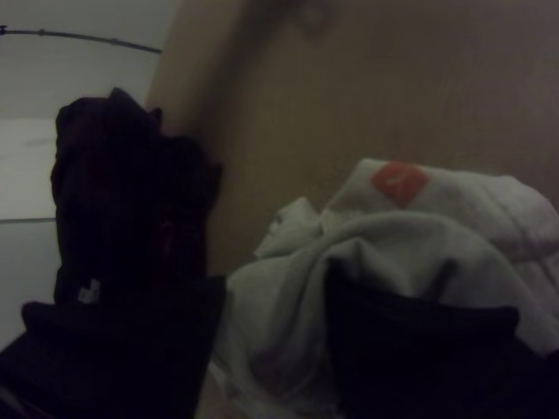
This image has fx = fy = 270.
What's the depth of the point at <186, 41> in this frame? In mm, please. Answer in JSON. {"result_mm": 300}
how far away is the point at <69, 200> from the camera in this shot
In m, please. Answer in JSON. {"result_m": 0.210}
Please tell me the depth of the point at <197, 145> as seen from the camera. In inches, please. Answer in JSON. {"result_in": 10.4}
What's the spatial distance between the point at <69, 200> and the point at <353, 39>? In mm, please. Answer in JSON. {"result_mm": 288}
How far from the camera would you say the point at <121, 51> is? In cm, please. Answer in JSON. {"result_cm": 79.6}
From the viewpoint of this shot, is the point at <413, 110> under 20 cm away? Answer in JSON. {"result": true}
